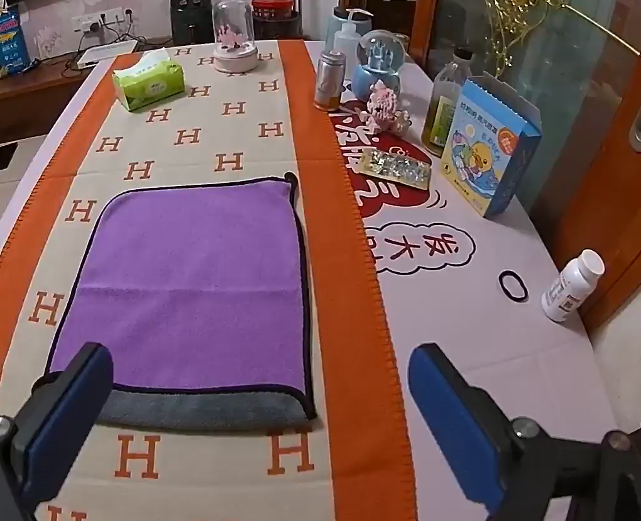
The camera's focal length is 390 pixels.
Input: How far back from the lens is the point at <87, 256> in cm? Answer in a sentence.
Output: It's roughly 44 cm from the lens.
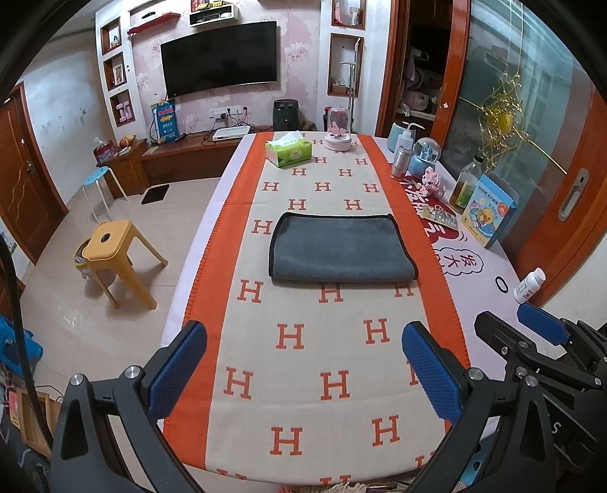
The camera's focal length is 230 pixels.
Input: How far back from the lens is the point at <462, 187> in cm? Answer in a sentence.
Output: It's roughly 56 cm from the lens.
